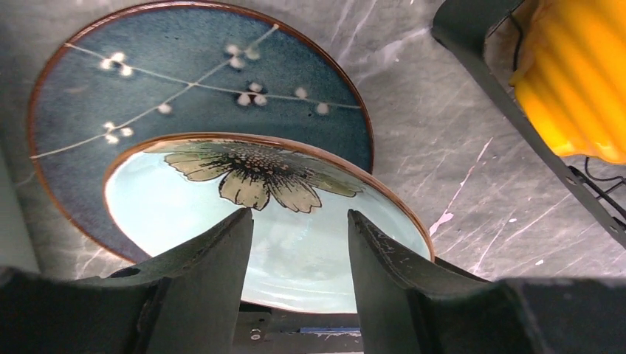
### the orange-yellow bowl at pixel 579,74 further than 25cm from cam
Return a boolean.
false

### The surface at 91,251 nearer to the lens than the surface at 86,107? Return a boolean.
false

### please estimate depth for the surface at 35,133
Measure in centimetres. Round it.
17cm

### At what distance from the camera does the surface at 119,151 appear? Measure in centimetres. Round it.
20cm

